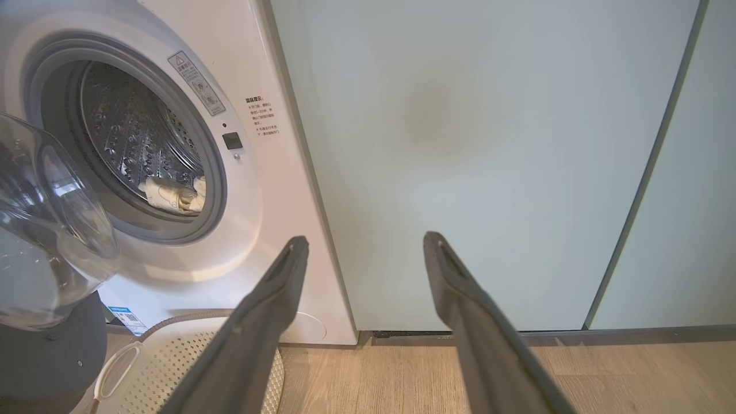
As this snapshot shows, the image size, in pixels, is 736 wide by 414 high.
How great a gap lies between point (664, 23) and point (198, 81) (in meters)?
0.505

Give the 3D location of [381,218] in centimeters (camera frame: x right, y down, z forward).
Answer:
(2.3, 1.6, 40.6)

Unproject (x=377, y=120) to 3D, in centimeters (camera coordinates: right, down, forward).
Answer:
(1.4, -10.2, 32.9)

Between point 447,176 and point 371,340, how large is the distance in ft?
1.426

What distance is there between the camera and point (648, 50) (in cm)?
26.2

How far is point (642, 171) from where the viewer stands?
0.329 meters

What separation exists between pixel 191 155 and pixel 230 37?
282 millimetres

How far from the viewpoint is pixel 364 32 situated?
282 millimetres

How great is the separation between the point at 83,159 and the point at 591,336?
40.19 inches

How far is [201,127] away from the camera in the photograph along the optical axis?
37.6cm

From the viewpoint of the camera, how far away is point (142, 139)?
1.614 feet

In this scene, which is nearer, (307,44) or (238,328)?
(238,328)

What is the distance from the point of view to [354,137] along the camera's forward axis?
1.126 ft

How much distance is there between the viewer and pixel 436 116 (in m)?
0.321

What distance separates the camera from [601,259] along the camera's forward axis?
40.9 cm

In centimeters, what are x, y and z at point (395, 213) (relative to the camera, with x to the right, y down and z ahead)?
(4.3, 0.8, 39.8)

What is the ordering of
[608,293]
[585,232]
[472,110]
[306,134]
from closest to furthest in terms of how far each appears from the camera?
[472,110]
[306,134]
[585,232]
[608,293]

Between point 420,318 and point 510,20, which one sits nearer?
point 510,20

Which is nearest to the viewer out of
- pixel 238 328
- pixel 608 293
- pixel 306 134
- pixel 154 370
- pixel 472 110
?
pixel 238 328

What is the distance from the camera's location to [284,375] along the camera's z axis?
1.924 ft

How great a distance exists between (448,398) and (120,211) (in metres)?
0.697

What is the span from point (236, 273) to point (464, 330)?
0.512 m

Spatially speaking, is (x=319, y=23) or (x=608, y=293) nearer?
(x=319, y=23)
